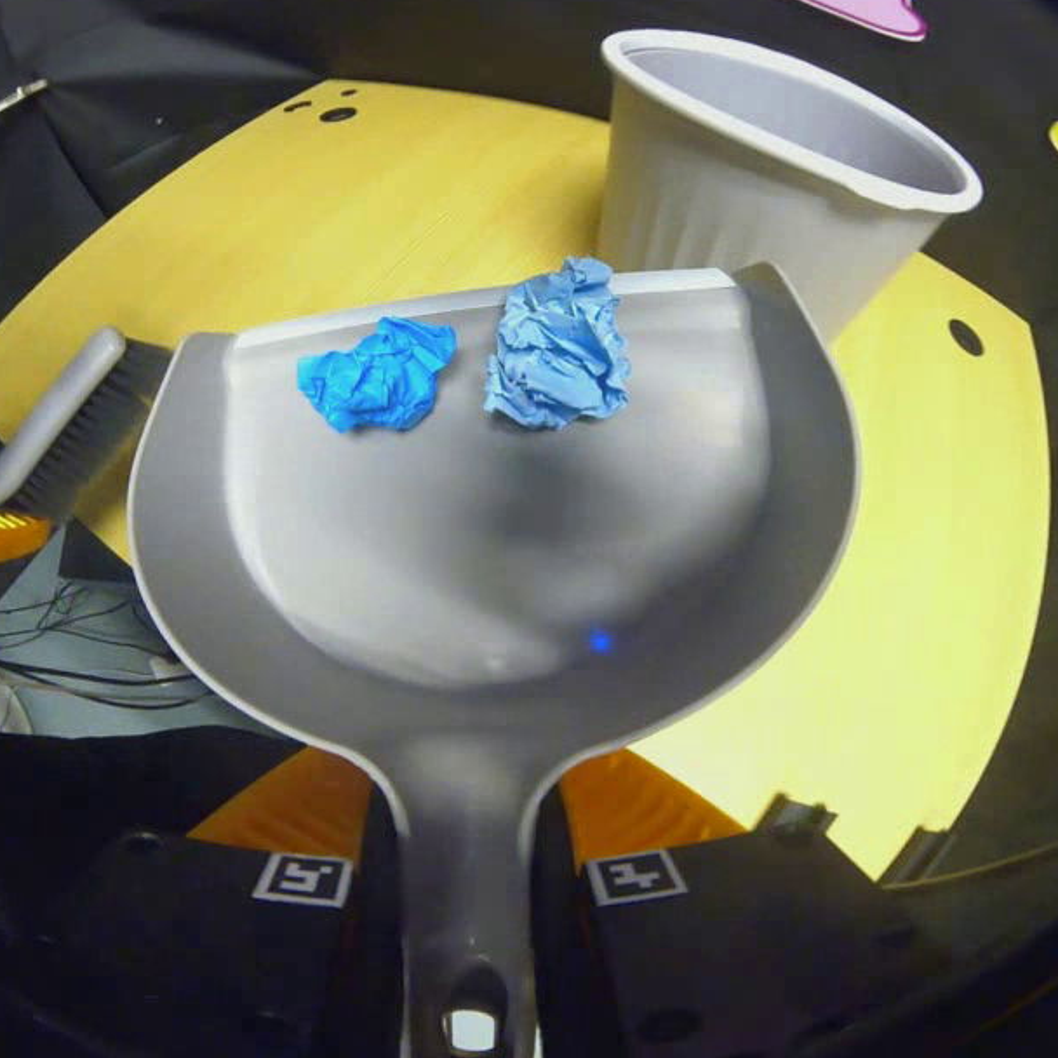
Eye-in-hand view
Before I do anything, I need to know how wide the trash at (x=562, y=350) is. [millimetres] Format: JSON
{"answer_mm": 38}
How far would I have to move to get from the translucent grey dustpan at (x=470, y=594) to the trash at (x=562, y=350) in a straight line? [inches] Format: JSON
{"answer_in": 3.3}
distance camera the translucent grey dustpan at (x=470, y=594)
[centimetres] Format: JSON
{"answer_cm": 15.3}
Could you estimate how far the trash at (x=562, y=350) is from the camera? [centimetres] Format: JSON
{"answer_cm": 15.9}
